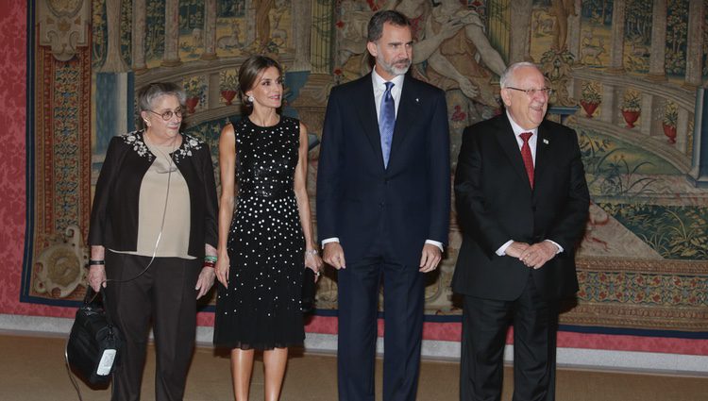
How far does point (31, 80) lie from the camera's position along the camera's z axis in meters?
6.60

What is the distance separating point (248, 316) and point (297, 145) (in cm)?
85

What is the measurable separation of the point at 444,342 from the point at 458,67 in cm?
192

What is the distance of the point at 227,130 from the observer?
4.11m

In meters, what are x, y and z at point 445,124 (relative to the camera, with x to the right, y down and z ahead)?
(0.41, -0.35, 3.94)

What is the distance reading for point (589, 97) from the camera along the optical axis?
5867 millimetres

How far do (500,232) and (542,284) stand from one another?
11.7 inches

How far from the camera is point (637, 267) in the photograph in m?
5.87

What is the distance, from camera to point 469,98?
600 centimetres

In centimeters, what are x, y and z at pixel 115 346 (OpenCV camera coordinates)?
(-106, 65, 388)

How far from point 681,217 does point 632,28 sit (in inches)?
51.1

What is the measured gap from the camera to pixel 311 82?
6.16 metres

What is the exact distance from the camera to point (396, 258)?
3867 millimetres

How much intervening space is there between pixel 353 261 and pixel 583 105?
2674 mm

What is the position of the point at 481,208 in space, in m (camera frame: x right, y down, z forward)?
(0.58, 0.03, 3.91)

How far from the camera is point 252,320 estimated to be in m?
4.12

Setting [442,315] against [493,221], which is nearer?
[493,221]

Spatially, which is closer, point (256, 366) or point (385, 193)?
point (385, 193)

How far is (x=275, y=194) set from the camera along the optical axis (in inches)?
162

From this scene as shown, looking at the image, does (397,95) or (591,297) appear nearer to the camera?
(397,95)

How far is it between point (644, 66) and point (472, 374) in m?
2.84
